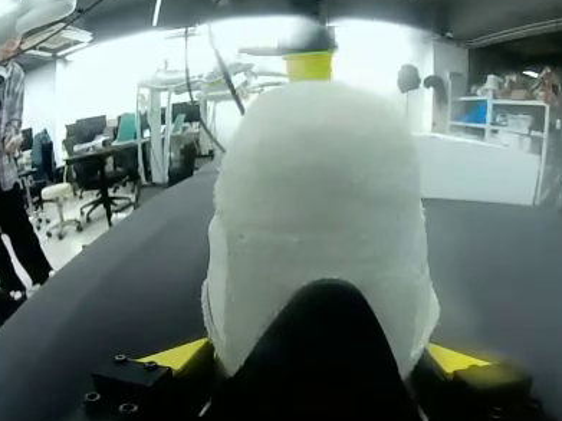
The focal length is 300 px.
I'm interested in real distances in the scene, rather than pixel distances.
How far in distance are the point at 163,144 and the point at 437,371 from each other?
7.675 ft

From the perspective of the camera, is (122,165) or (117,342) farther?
(122,165)

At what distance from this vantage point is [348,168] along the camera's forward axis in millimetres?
73

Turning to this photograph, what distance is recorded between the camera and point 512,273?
20.0 cm

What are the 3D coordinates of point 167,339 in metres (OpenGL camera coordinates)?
(-0.065, -0.069, -0.149)

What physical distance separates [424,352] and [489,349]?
79 mm

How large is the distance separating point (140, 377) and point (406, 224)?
0.083m

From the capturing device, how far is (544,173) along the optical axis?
2.446 metres

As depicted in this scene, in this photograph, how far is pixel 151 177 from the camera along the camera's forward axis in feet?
7.211

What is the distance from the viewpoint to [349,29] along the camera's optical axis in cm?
404.7

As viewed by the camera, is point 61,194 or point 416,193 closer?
point 416,193

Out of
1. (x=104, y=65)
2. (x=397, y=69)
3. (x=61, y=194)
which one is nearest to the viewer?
(x=61, y=194)

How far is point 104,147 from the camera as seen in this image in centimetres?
189.9

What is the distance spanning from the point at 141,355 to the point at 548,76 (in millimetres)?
3861

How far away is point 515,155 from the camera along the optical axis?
405 millimetres

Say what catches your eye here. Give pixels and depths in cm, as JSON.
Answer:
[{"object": "shoe", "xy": [316, 196], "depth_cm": 7.4}]

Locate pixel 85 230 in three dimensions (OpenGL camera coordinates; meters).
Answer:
(-1.961, -0.151, -2.576)

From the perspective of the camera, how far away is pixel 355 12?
3.940 meters
